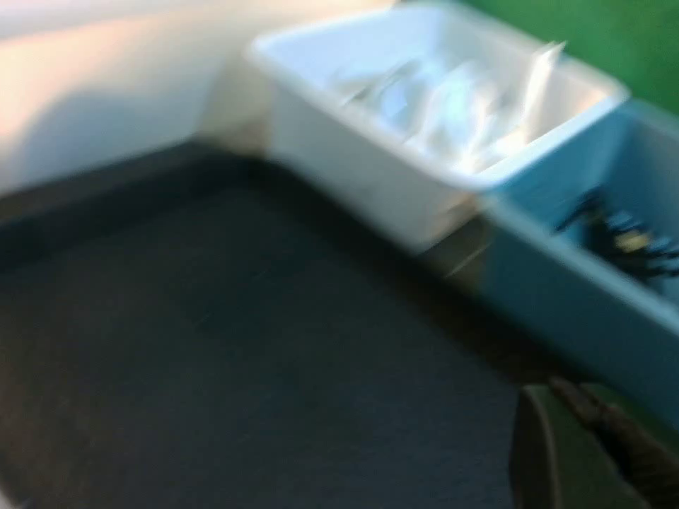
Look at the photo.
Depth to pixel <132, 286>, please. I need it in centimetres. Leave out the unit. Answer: 41
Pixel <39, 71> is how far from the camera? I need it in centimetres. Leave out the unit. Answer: 38
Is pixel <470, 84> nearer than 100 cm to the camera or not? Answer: yes
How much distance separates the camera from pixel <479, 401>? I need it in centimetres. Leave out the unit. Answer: 40
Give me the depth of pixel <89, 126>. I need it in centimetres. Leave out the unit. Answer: 43
